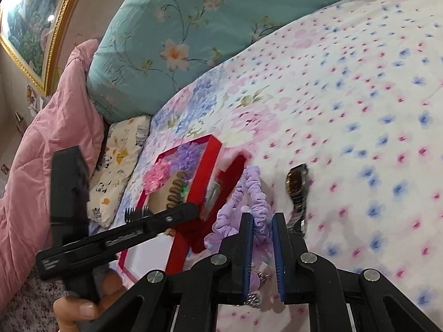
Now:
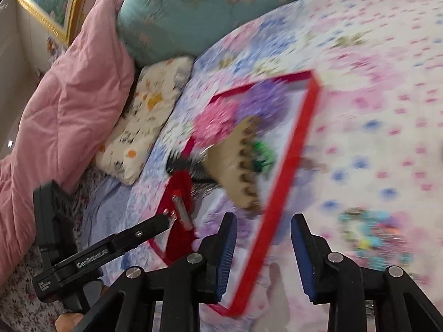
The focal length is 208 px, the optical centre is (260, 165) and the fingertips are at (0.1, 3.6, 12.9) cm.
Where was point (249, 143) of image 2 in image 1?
[175, 191]
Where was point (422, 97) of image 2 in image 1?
[286, 141]
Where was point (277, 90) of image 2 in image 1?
[190, 150]
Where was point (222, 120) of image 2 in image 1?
[159, 178]
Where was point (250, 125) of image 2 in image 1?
[177, 177]
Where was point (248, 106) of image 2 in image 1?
[175, 164]
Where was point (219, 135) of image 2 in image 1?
[158, 188]
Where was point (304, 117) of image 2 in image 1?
[203, 171]
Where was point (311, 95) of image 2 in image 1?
[206, 154]
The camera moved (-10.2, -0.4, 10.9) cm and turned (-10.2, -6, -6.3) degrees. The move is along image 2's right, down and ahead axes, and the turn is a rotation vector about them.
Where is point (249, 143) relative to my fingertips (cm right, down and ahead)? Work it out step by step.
Match in image 1: (175, 191)
Lens distortion: too large to triangulate
Depth by eye ≈ 24.3 cm
Right of the camera = (x - centre x) · depth / focal length = (249 - 260) · 24.3 / 208 = -1.3 cm
Down from the camera = (y - centre y) · depth / focal length = (143 - 165) · 24.3 / 208 = -2.6 cm
Offset = (right, down, depth) - fingertips = (-1.3, -2.6, 24.3) - (0.1, 3.6, 12.9) = (-1.4, -6.2, 11.4) cm
Is that point where the fingertips would close? no
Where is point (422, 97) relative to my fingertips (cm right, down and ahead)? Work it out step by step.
Match in image 1: (286, 141)
Lens distortion: too large to triangulate
Depth by eye ≈ 16.1 cm
Right of the camera ≈ 17.1 cm
Down from the camera ≈ -7.1 cm
Offset = (right, down, depth) - fingertips = (17.1, -7.1, 16.1) - (0.1, 3.6, 12.9) = (17.0, -10.7, 3.2) cm
Is that point where the fingertips would close? no
